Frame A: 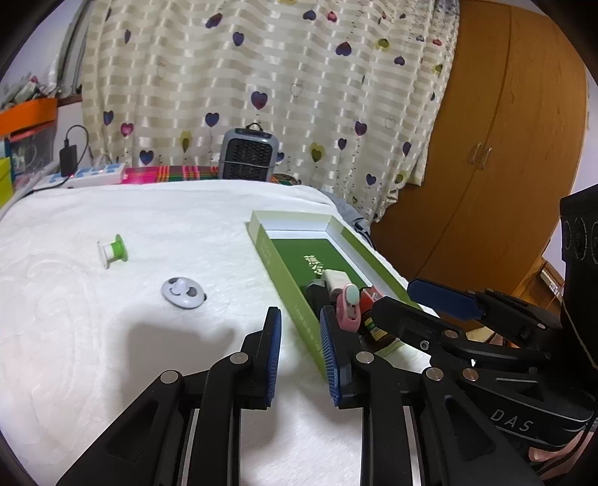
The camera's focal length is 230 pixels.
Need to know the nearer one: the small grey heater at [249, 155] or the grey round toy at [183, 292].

The grey round toy

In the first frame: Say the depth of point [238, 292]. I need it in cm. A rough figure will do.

24 centimeters

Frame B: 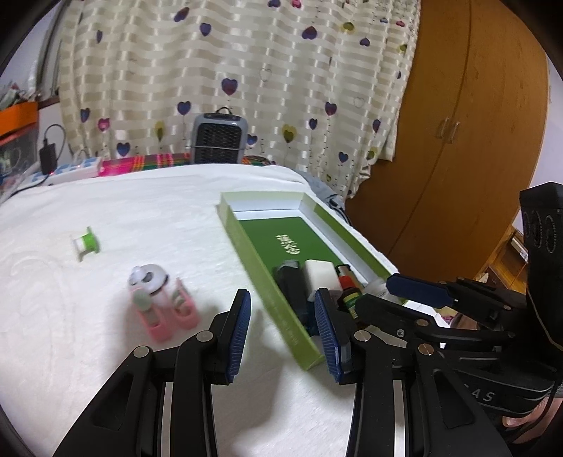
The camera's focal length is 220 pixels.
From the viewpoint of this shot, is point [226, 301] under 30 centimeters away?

Yes

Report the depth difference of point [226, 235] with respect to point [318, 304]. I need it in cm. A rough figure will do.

17 centimeters

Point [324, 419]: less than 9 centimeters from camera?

No

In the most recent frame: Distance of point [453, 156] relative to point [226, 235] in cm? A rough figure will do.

88 centimeters

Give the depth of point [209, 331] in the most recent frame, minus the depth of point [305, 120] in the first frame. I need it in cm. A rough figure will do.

-64 centimeters

